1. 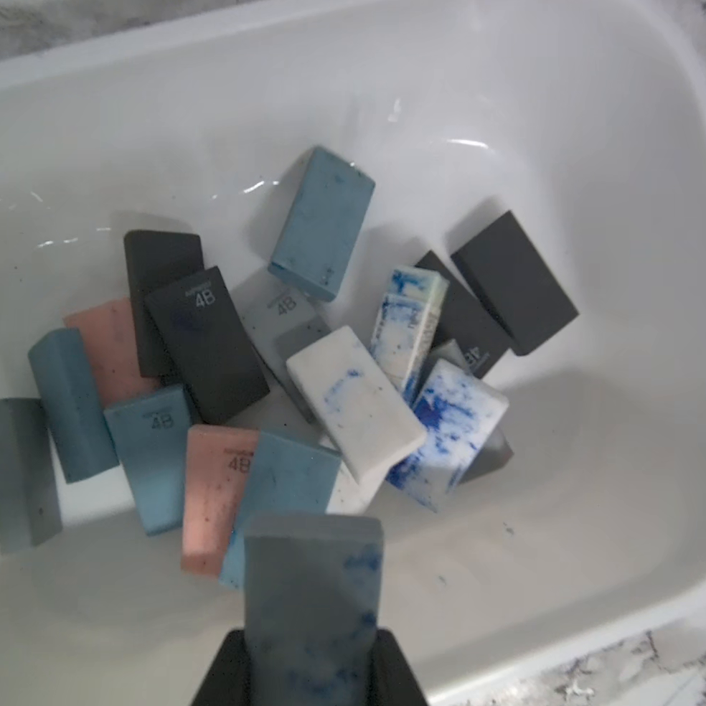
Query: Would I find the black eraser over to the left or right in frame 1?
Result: left
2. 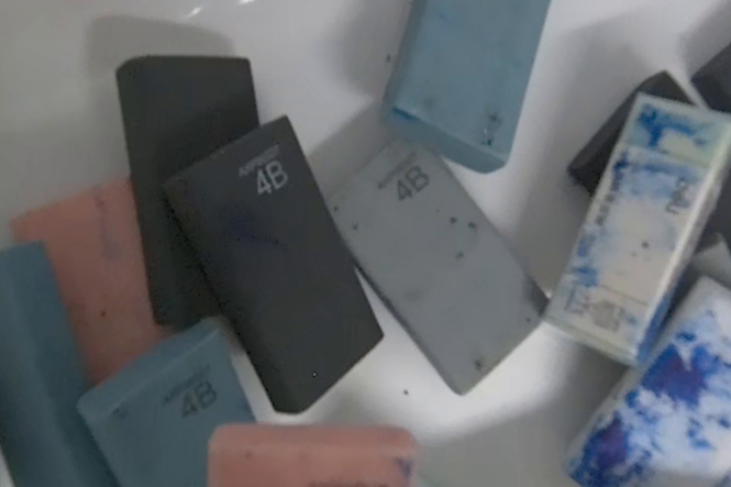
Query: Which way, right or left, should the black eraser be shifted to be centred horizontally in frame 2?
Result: right
